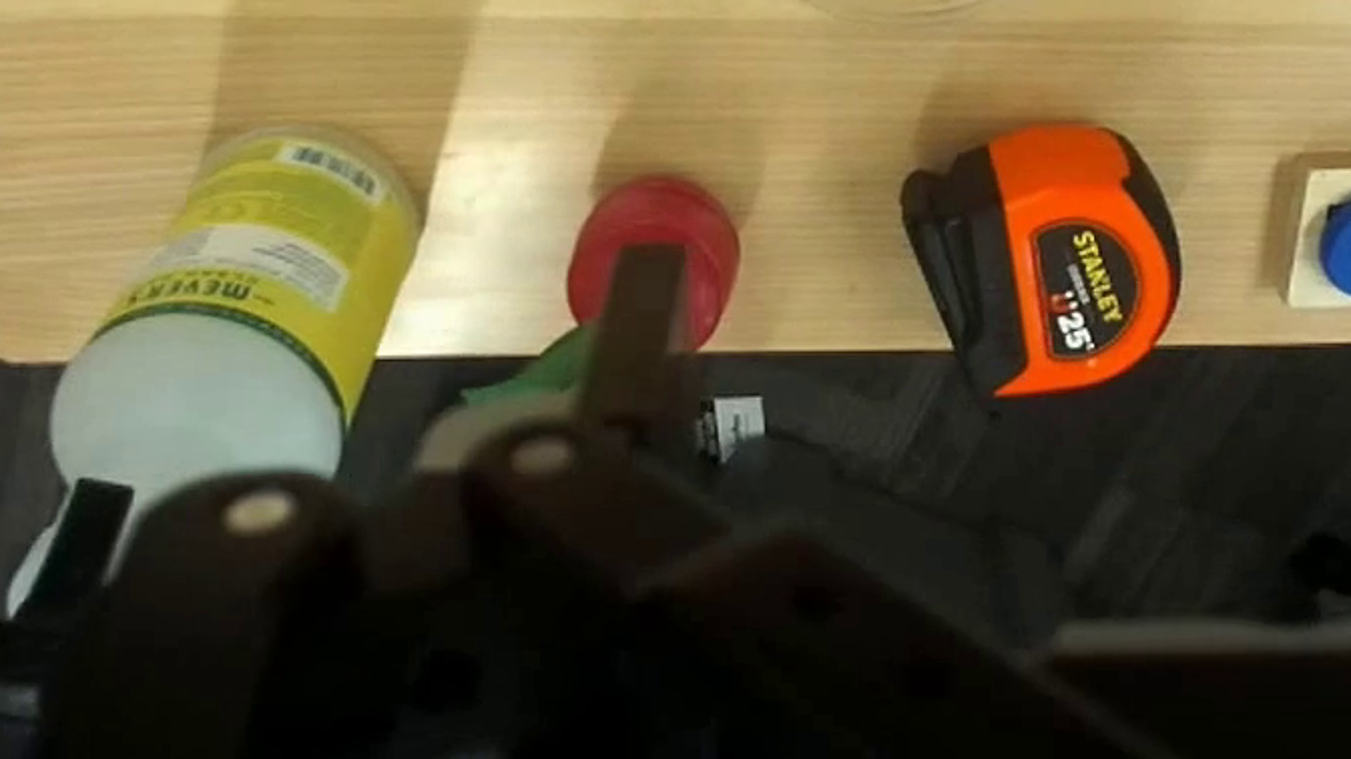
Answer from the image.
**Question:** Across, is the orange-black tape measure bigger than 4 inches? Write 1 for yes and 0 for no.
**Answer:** 0

